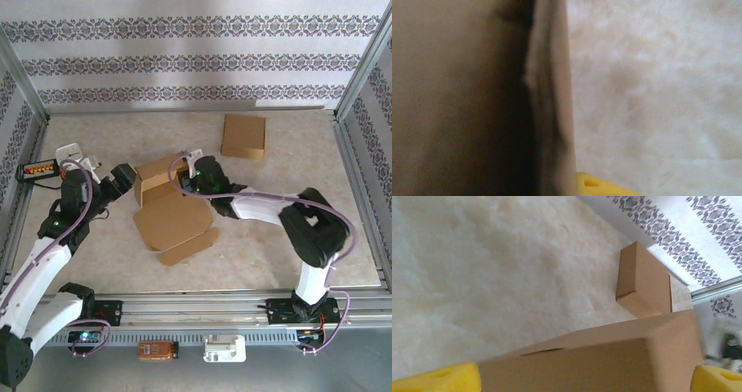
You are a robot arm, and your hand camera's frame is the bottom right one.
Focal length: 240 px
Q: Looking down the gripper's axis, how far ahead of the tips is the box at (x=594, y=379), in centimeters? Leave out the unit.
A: 3.8
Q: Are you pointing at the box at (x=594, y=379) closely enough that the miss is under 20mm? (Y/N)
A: N.
